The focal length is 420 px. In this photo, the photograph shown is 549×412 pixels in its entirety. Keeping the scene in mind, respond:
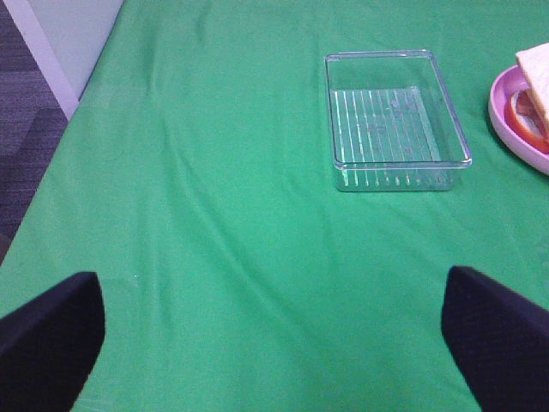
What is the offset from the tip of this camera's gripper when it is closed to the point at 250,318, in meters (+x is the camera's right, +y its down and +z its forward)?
(-0.019, 0.081, 0.246)

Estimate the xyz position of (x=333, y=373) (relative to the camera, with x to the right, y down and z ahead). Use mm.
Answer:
(48, 147, 337)

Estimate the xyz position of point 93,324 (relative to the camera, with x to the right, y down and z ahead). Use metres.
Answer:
(-0.048, 0.036, 0.113)

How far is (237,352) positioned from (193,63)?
1.373ft

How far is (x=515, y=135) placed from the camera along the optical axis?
45.6 centimetres

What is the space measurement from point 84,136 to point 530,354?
1.739ft

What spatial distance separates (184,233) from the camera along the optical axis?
42.5cm

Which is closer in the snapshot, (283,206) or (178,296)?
(178,296)

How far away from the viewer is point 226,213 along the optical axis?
1.441 feet

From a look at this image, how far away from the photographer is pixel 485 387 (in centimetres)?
10.2

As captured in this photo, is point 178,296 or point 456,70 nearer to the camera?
point 178,296

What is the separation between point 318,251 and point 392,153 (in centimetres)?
15.8

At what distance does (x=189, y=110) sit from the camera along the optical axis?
1.794 ft

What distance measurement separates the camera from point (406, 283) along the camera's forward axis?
38.3cm

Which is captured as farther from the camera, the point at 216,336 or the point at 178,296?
the point at 178,296

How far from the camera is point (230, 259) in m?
0.40

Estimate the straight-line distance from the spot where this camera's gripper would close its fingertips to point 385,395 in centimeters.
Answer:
25.6

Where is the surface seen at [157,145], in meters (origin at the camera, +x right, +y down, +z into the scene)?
(-0.138, -0.050, 0.507)

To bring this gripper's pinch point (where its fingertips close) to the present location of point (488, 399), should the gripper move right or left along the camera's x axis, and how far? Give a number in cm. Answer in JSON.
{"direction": "right", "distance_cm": 5.1}

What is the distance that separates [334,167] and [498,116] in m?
0.20

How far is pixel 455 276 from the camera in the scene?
0.11m

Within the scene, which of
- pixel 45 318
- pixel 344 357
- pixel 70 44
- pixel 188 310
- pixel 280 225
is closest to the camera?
pixel 45 318

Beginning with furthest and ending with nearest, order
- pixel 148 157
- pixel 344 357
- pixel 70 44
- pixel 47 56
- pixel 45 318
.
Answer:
pixel 70 44 → pixel 47 56 → pixel 148 157 → pixel 344 357 → pixel 45 318

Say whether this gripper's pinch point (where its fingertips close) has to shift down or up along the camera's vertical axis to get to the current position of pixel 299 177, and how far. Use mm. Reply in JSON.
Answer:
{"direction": "up", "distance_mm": 43}

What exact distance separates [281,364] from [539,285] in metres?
0.24

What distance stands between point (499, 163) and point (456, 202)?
3.19 inches

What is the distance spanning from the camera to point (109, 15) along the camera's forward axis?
2.222ft
